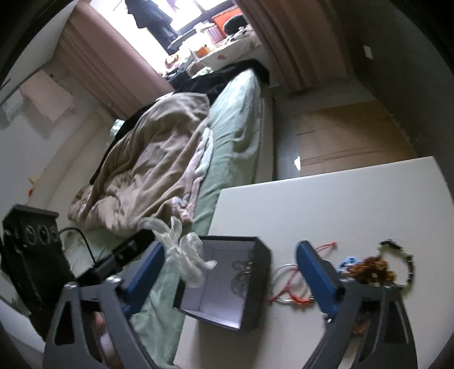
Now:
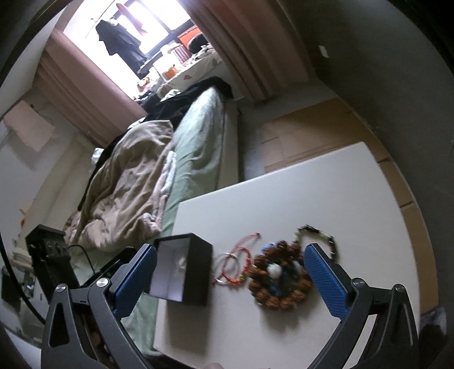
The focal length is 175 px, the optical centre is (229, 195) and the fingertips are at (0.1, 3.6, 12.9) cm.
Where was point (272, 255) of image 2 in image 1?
[361, 274]
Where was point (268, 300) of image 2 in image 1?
[354, 327]
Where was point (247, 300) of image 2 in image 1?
[315, 324]
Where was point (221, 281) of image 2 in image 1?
[284, 299]
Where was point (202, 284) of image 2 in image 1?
[259, 301]
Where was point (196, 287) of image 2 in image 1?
[254, 305]
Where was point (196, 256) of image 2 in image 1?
[258, 266]
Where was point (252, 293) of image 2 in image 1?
[325, 317]
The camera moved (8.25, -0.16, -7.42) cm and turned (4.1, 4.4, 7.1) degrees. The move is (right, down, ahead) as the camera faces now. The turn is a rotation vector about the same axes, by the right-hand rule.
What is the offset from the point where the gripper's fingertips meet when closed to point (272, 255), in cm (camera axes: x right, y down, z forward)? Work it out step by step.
Match in image 1: (361, 274)
Lens distortion: too large to triangulate
Estimated depth ≈ 20.8 cm
Right of the camera ≈ 5.5 cm
Down from the camera ≈ 7.7 cm
Offset = (right, down, depth) - fingertips = (5.5, 7.7, 20.8) - (0.1, 3.6, 12.9) = (5.4, 4.1, 7.9) cm
Between the fingers? no
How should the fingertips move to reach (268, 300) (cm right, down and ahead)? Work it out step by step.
Match in image 1: (354, 327)
Lens distortion: too large to triangulate
Estimated depth ≈ 18.4 cm
Right of the camera ≈ 4.7 cm
Down from the camera ≈ 12.9 cm
Offset = (right, down, depth) - fingertips = (4.7, 12.9, 18.4) - (0.1, 3.6, 12.9) = (4.6, 9.3, 5.5) cm
Between the fingers? no
